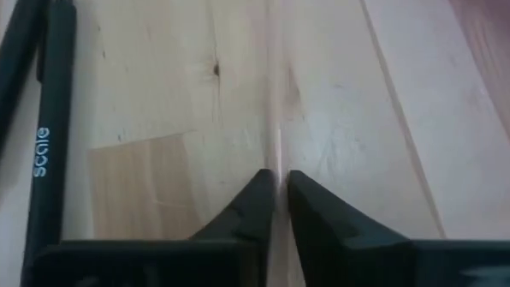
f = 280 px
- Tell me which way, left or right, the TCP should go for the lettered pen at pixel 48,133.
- Relative to the gripper, the lettered pen at pixel 48,133 is on the left.
